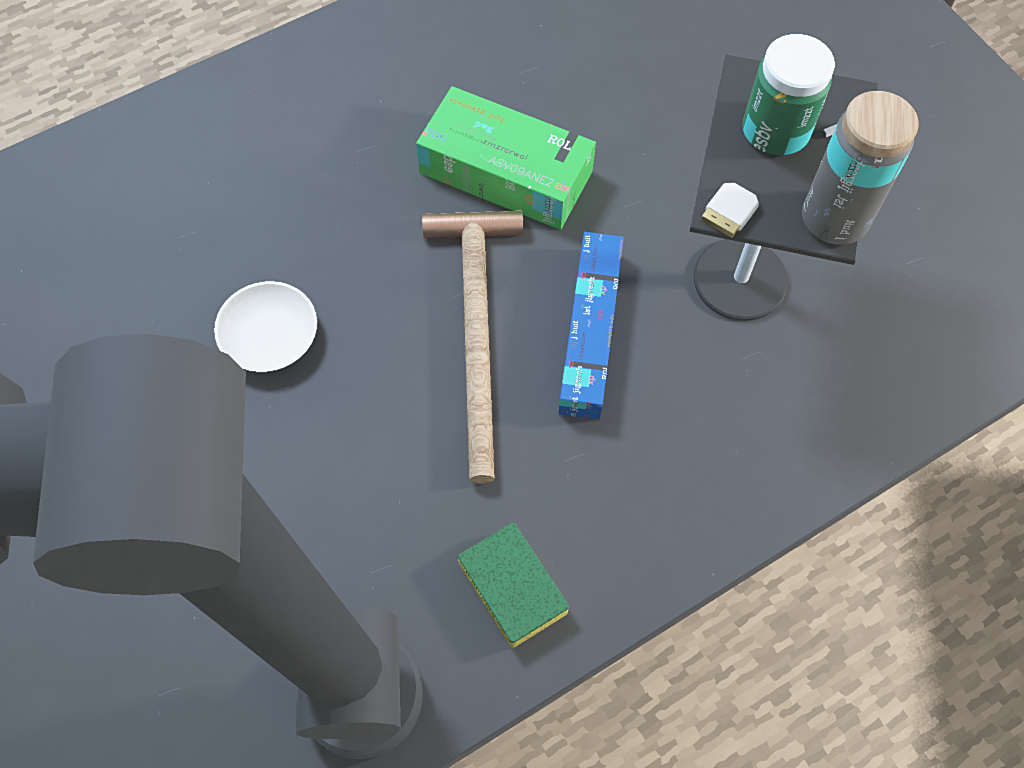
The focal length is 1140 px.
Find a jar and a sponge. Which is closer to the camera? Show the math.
Jar: at (859, 166), depth ≈ 89.3 cm
Sponge: at (513, 584), depth ≈ 107.7 cm
Depths: 89.3 < 107.7
Closer to the camera: jar
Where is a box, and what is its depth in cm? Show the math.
Position in the image: (591, 326)
Endpoints: (571, 322), (611, 328)
Size in the image = sqrt((611 - 571)^2 + (328 - 322)^2) = 40 px
True size ≈ 4.2 cm
Depth = focal length * true size / size in the image = 1140 * 4.2 / 40 = 119.7 cm
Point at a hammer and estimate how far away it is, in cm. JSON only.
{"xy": [476, 321], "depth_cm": 119.6}
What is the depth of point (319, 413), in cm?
117.8
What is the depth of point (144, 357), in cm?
48.9
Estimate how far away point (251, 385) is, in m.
1.191
